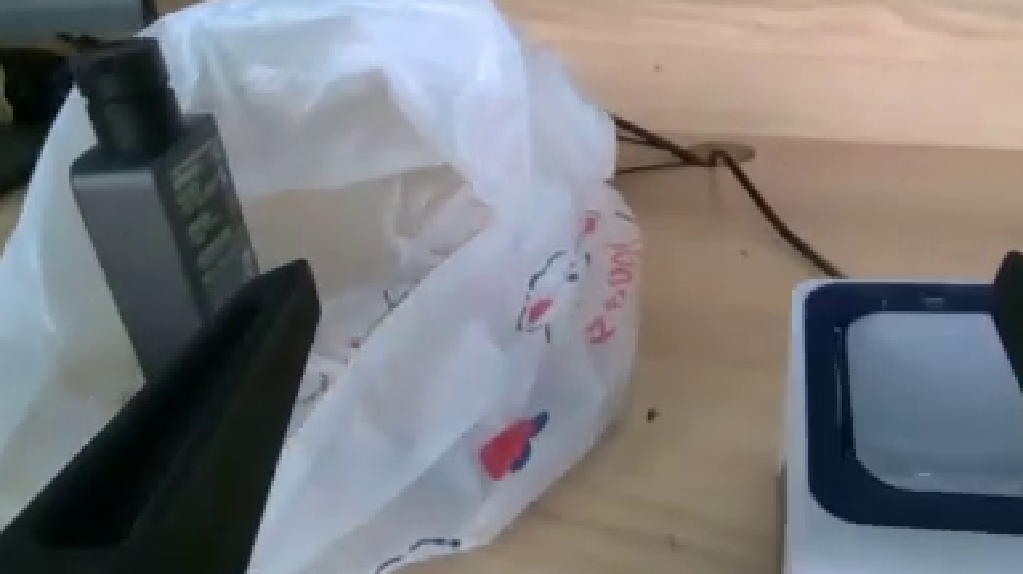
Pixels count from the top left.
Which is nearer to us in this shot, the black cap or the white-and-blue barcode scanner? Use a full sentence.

Between the black cap and the white-and-blue barcode scanner, the one closer to the camera is the white-and-blue barcode scanner.

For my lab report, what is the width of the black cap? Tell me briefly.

The breadth of the black cap is about 1.3 in.

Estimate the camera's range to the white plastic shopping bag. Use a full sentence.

From where the picture was taken, the white plastic shopping bag is about 11.7 in away.

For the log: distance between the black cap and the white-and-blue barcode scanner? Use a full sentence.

The distance separating the black cap and the white-and-blue barcode scanner is roughly 12.7 in.

